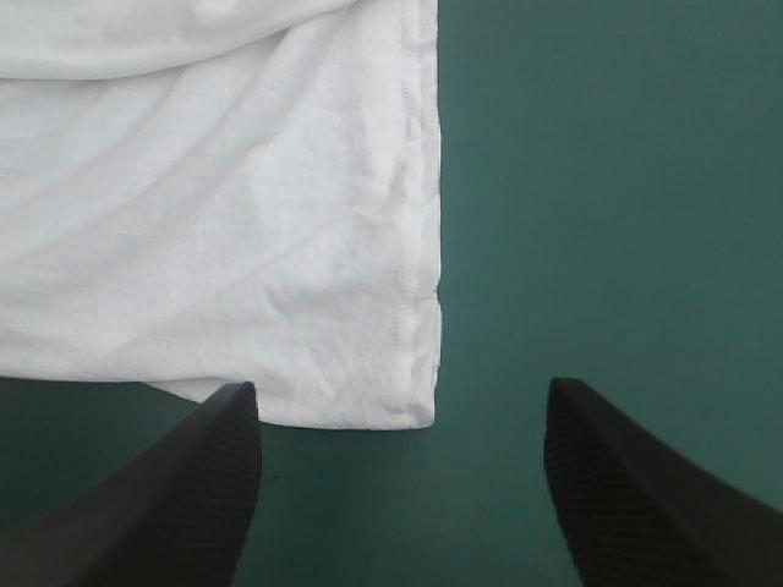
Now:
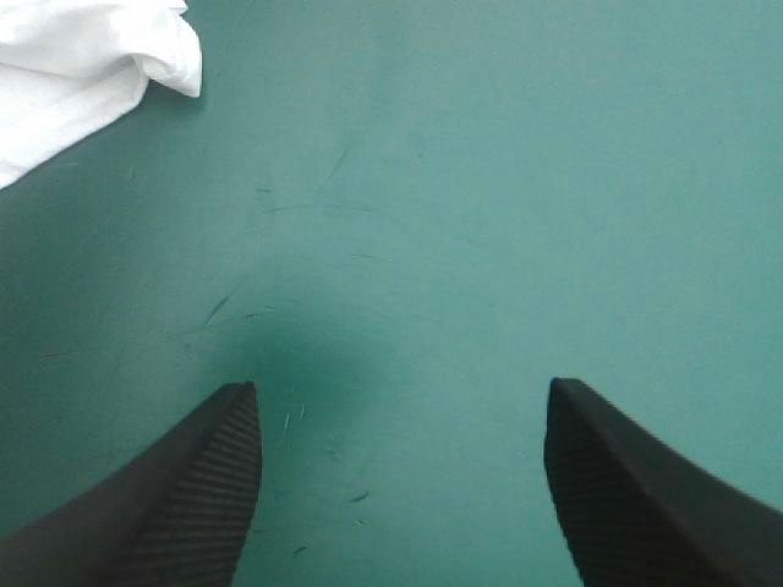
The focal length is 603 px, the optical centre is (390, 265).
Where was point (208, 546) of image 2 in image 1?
on the gripper
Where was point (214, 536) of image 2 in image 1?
on the gripper
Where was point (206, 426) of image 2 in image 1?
on the gripper
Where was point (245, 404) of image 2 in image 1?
on the gripper
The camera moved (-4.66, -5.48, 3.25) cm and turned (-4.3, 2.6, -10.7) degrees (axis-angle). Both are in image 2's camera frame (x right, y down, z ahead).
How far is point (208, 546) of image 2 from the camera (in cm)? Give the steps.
Match in image 1: it moves with the camera, so can't triangulate
Estimated depth: about 9.4 cm
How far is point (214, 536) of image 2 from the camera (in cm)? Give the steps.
Match in image 1: it moves with the camera, so can't triangulate
Estimated depth: about 9.7 cm
